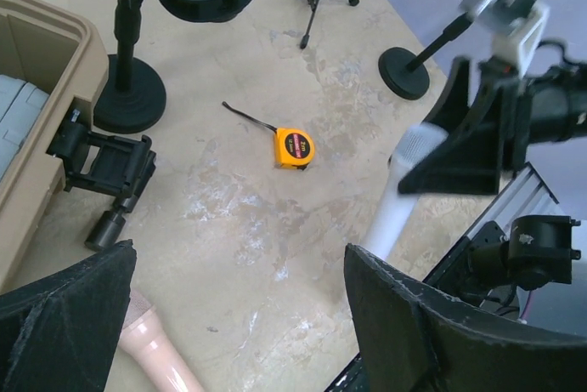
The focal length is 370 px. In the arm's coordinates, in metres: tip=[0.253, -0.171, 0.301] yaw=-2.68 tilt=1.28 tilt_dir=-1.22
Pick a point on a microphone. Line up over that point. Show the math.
Microphone: at (144, 343)
Going straight down, the gripper lands at: (161, 314)
Gap right in the picture ≈ -0.017 m
Gap up in the picture ≈ -0.030 m
Picture right, in the arm's axes = (cos(yaw), sin(yaw)) = (cos(-2.68), sin(-2.68)) = (-0.895, -0.445)
Picture up, in the arm's axes = (-sin(yaw), cos(yaw)) = (0.445, -0.895)
Move = gap right × picture right + gap up × picture up = -0.017 × (-0.895, -0.445) + (-0.030) × (0.445, -0.895) = (0.002, 0.034) m
Target = tip + move = (0.253, -0.171) + (0.002, 0.034) = (0.255, -0.137) m
Distance to move = √(0.002² + 0.034²) = 0.034 m
Lined up already (within 0.02 m)? 0.034 ≥ 0.02, so no
